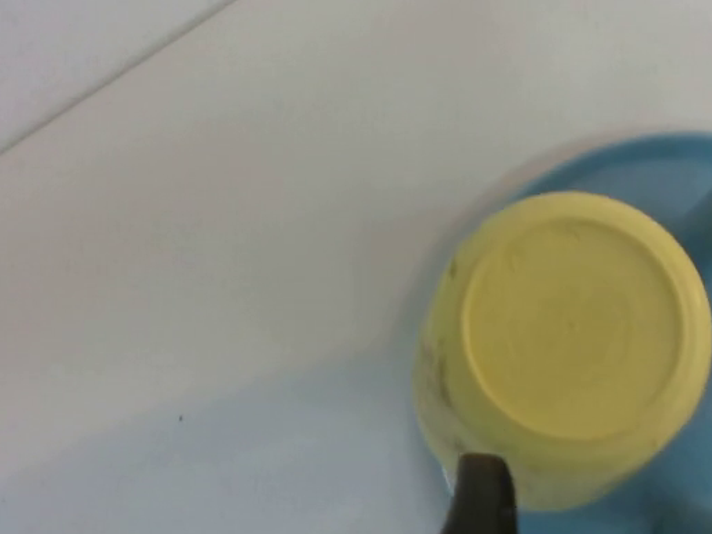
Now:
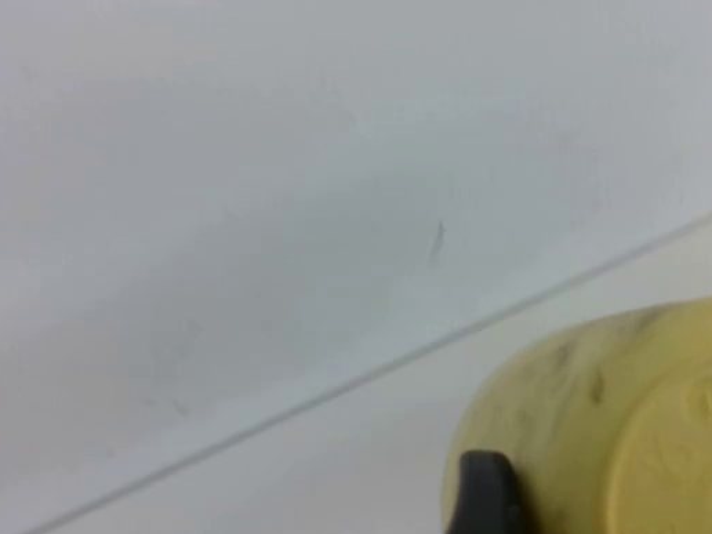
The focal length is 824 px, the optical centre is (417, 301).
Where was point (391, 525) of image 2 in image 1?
[177, 282]
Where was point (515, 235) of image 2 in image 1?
out of view
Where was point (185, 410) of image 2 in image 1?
out of view
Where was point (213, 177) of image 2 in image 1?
out of view
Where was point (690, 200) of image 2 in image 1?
out of view
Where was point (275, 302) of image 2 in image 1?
out of view
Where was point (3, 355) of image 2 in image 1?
out of view
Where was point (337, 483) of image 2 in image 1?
[99, 243]
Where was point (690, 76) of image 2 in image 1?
out of view
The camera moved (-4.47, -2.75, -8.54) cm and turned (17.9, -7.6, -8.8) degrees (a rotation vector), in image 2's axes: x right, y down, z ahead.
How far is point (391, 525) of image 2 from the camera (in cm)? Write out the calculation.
Same point in image 1: (177, 282)
Lens distortion: small
With the camera's turn undone = (177, 282) rotated by (-17.9, 7.6, 8.8) degrees = (272, 513)
Disparity in x = 272 - 391 = -119 px
Pixels from centre = 272 - 417 = -145 px
Depth = (focal length × move right - pixels from centre × move ahead) / disparity = (824 × (-4.47) - (-145) × (-8.54)) / (-119) = (-3683.28 - 1238.3) / (-119) = -4921.58 / (-119) = 41.4 cm
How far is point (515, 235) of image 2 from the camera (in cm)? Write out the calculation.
Same point in image 1: out of view, so can't triangulate
Estimated depth ≈ 43.4 cm
